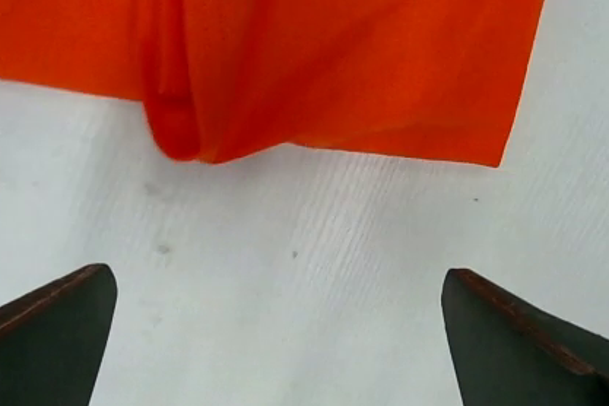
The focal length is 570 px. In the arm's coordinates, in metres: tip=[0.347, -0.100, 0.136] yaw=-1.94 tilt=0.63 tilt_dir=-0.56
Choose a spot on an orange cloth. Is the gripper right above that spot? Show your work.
Orange cloth: pixel (326, 0)
Going straight down, the gripper lands at: (252, 182)
Gap right in the image: about 0.031 m
Gap up in the image: about 0.080 m
Image right, in the arm's axes = (cos(yaw), sin(yaw)) = (cos(-1.94), sin(-1.94)) = (-0.361, -0.933)
Image up, in the arm's axes = (-sin(yaw), cos(yaw)) = (0.933, -0.361)
Move = gap right * image right + gap up * image up = 0.031 * (-0.361, -0.933) + 0.080 * (0.933, -0.361) = (0.063, -0.058) m
Goal = tip + move = (0.347, -0.100) + (0.063, -0.058) = (0.410, -0.158) m
Distance to move = sqrt(0.063^2 + (-0.058)^2) = 0.086 m
Lined up (within 0.02 m)? 0.086 >= 0.02, so no
